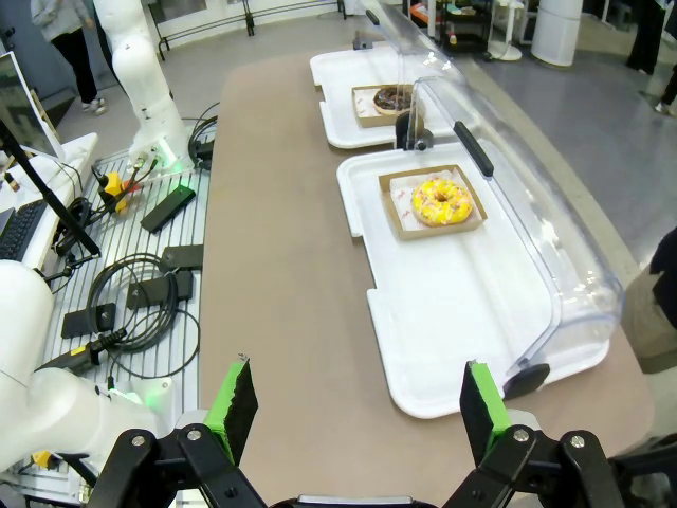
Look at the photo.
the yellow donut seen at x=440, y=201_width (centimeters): 9.3
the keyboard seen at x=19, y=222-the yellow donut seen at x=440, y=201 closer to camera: yellow donut
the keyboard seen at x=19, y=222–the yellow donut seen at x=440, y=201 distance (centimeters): 112.4
